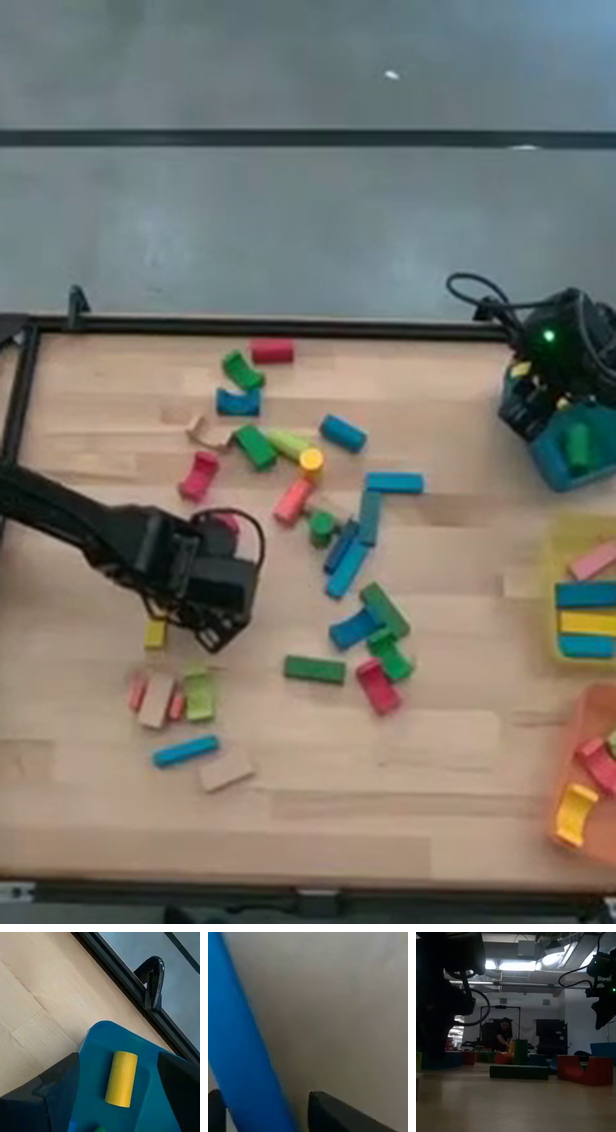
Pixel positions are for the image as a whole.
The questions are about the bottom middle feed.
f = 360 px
Question: What distance is there between the blue bar block located at (229, 1033) and pixel (254, 977) (cm)? Number only.
Answer: 3.4

Question: Between pixel (342, 1106) and pixel (376, 1039), how far is it (cm)? Number only.
Answer: 3.7

Question: In this picture, how far from the camera is the blue bar block located at (229, 1033) (cm)? Number only.
Answer: 8.8

Question: What's the depth to pixel (342, 1106) (cm)? Number only.
Answer: 9.5

Question: Give the depth of pixel (215, 1044) relative to the camera. I need it in cm. Number only.
Answer: 8.7

Question: In this picture, how far from the camera is pixel (376, 1039) (cm)? Number only.
Answer: 12.6

